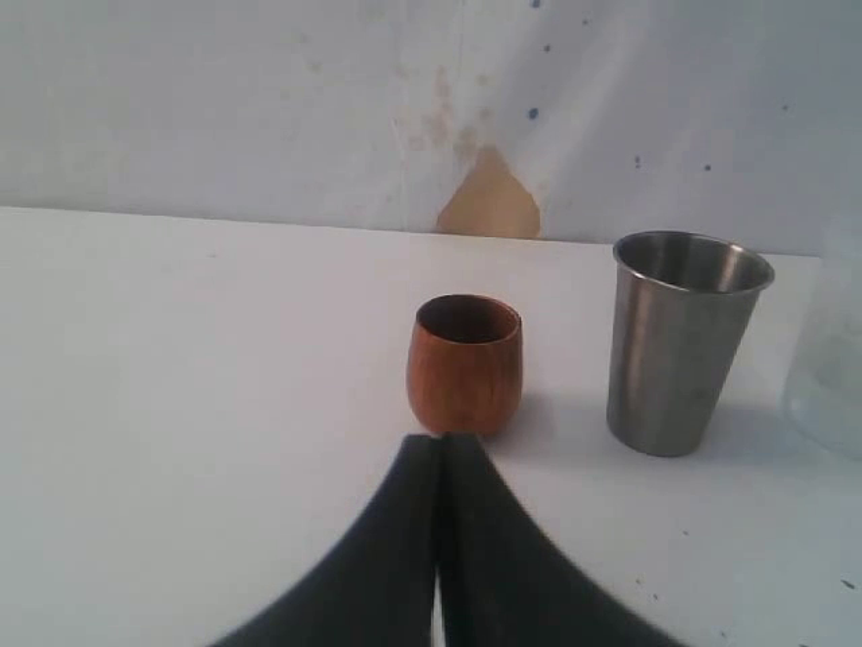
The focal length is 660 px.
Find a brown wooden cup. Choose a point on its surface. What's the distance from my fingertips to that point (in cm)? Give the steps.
Where the fingertips would meet: pixel (437, 470), depth ~ 12.0 cm
Brown wooden cup: pixel (465, 364), depth ~ 37.5 cm
Forward = object depth - fingertip depth = 37.5 - 12.0 = 25.5 cm
Right of the fingertips ~ 1.9 cm
Down from the fingertips ~ 0.8 cm
Total distance = sqrt(forward**2 + right**2 + down**2) = sqrt(25.5**2 + 1.9**2 + 0.8**2) = 25.6 cm
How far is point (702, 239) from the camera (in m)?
0.40
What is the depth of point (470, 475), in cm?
9.8
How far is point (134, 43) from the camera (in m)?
0.65
